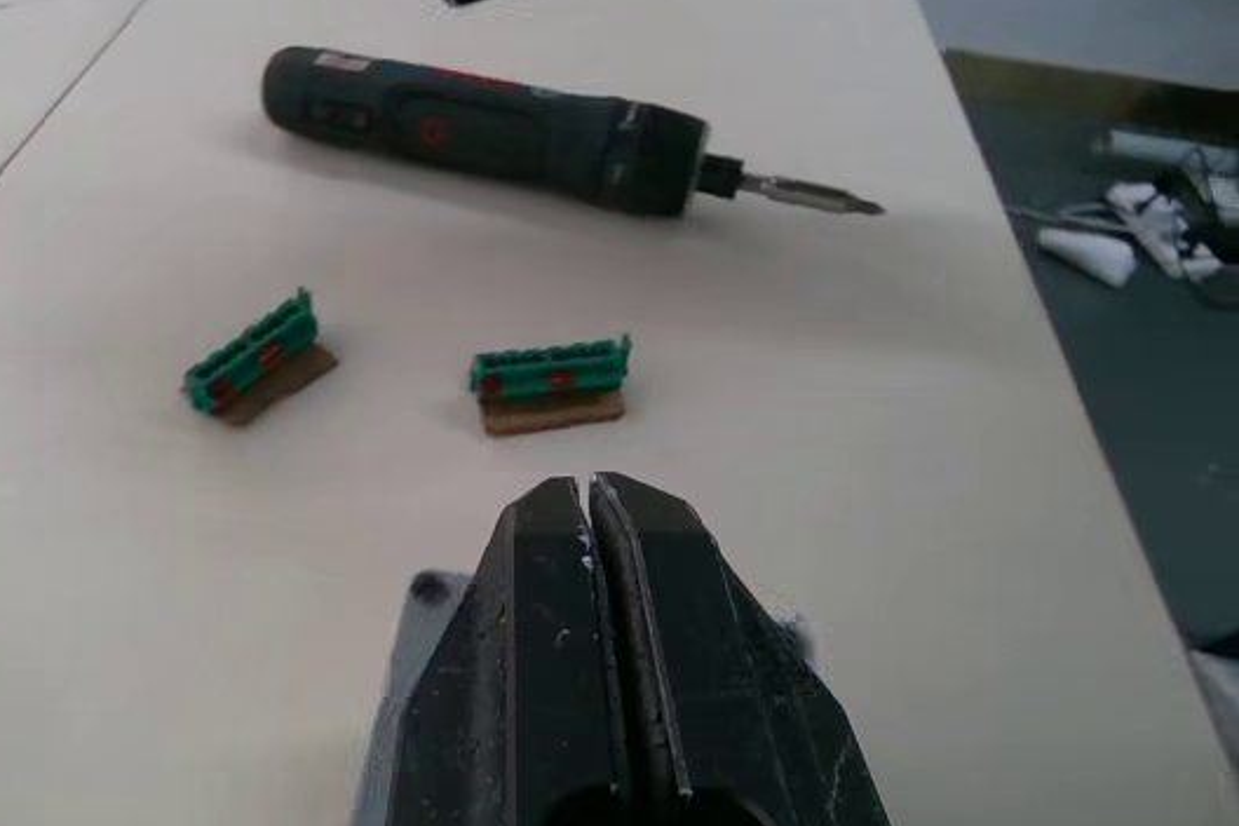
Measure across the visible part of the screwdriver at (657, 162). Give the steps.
Actual span ≈ 22.5 cm
Edges: (264, 83), (881, 207)
Apparent span = √((881 - 264)² + (207 - 83)²) = 629 px
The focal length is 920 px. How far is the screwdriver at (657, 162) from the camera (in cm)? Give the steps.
Distance = focal length · actual span / apparent span = 920 · 22.5 / 629 = 32.9 cm
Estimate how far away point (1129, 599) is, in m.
0.228
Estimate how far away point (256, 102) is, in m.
0.363
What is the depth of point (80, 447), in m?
0.245
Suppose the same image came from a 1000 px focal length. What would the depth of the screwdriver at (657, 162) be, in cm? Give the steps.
Distance = focal length · actual span / apparent span = 1000 · 22.5 / 629 = 35.8 cm
